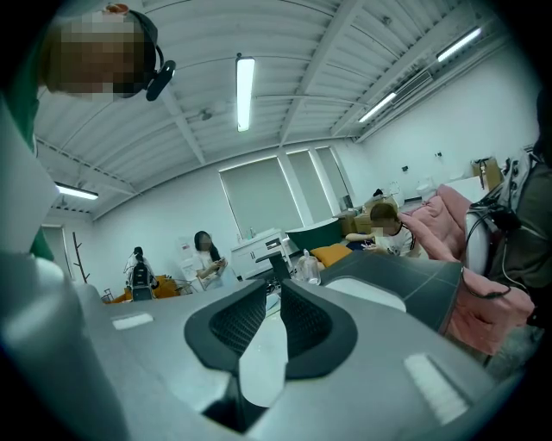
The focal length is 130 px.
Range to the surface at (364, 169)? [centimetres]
About 354.8 cm
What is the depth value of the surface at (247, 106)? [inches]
About 54.2 in
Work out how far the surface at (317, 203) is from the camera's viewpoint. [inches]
About 129.5 in
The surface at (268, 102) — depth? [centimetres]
About 176.3 cm
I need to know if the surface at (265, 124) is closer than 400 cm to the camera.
Yes
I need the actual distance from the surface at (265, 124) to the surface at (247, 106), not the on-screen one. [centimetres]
About 103.0 cm
